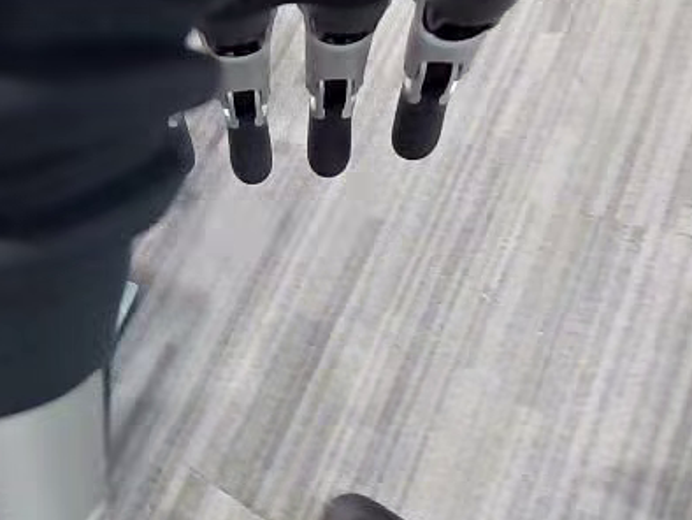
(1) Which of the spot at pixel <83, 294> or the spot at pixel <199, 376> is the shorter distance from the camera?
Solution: the spot at pixel <83, 294>
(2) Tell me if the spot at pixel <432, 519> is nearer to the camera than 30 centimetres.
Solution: no
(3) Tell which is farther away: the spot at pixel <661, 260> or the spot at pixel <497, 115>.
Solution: the spot at pixel <497, 115>
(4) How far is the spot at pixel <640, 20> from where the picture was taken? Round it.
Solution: 71 centimetres
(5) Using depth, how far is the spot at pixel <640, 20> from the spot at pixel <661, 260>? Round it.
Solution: 30 centimetres
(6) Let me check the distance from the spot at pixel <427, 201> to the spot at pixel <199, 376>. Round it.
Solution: 33 centimetres
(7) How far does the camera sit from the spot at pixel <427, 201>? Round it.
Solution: 66 centimetres
